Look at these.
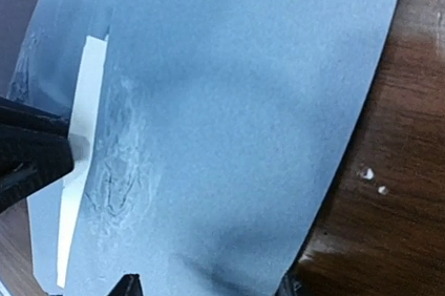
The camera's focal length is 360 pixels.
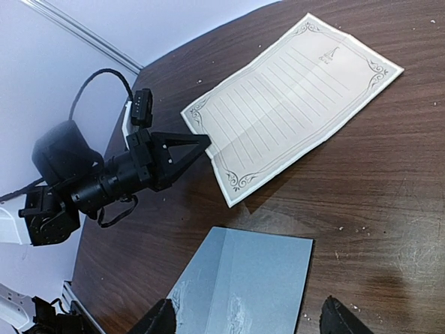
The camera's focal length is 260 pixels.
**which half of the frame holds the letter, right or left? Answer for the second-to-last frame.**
left

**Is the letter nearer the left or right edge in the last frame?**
right

